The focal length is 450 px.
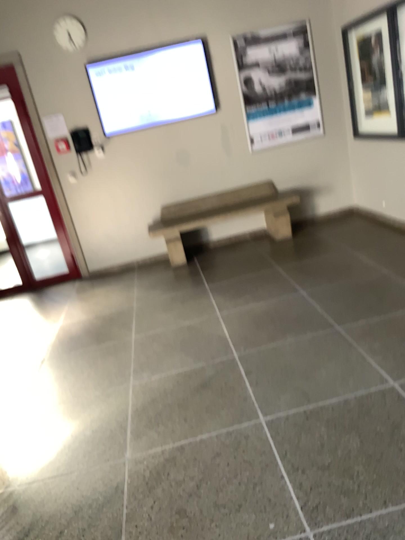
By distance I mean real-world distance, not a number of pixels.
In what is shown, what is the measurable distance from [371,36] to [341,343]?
10.1 feet

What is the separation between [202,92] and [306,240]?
1962 mm

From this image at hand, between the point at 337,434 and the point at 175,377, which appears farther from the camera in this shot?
the point at 175,377

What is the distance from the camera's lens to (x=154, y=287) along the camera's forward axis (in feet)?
14.7

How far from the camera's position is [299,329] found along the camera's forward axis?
3.00 m

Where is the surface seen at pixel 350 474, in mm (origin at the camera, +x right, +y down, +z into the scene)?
(585, 821, 1809)

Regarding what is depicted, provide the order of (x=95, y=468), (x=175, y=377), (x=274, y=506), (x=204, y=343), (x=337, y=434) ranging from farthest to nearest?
(x=204, y=343), (x=175, y=377), (x=95, y=468), (x=337, y=434), (x=274, y=506)

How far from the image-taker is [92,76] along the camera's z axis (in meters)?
4.70

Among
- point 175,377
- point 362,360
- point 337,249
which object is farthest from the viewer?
point 337,249

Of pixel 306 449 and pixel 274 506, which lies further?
pixel 306 449

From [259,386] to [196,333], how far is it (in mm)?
870

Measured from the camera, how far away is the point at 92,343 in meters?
3.51

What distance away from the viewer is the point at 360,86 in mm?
4543

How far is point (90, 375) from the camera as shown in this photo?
3035 millimetres

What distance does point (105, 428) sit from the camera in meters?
2.46

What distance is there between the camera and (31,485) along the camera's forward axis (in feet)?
7.13

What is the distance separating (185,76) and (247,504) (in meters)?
4.29

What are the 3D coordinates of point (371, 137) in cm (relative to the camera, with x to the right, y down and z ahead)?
(169, -132, 457)

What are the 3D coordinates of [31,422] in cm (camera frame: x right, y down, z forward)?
(-101, 90, 267)

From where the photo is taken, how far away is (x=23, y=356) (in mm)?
3570

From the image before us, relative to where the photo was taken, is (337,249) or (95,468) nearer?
(95,468)

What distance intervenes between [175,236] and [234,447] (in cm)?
309

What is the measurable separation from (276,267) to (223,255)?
86 centimetres
